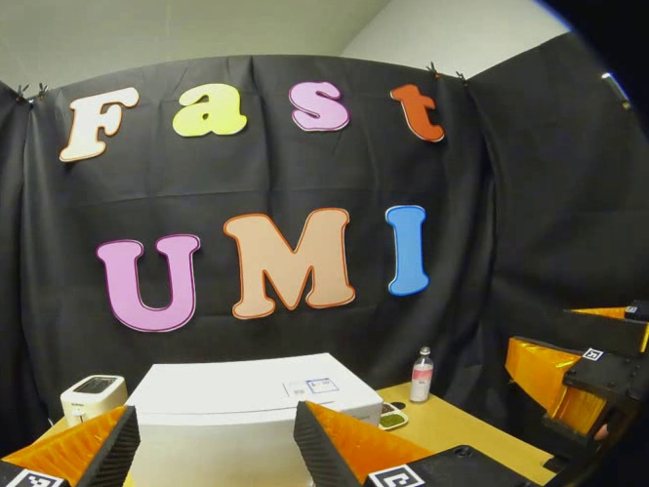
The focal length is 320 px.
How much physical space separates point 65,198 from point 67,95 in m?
0.486

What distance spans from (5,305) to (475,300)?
1.507 metres

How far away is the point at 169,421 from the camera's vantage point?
32.2cm

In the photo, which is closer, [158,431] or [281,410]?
[158,431]

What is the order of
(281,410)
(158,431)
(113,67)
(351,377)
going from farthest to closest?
(113,67) > (351,377) > (281,410) > (158,431)

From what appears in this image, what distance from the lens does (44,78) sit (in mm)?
734

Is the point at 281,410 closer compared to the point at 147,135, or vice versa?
the point at 281,410

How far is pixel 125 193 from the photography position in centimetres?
74.7

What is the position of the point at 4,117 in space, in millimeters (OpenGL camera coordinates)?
(-975, 545, -539)

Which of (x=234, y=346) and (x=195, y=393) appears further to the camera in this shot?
(x=234, y=346)

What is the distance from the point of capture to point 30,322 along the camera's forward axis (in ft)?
1.946

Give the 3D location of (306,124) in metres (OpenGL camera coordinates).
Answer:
(-0.029, 0.429, -0.941)

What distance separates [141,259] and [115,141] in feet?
1.454

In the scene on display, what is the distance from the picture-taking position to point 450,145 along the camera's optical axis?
1065 mm

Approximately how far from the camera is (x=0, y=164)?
1.773 feet

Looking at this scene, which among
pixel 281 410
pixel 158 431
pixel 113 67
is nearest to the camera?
pixel 158 431

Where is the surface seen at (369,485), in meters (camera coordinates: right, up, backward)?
(0.023, -0.080, -0.068)

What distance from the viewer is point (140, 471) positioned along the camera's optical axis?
0.287 m

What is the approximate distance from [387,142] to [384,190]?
0.655 ft

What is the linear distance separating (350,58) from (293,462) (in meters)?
1.354

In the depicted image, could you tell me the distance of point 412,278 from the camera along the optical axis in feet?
3.086

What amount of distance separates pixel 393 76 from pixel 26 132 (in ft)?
4.552

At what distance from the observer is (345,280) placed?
0.883 m
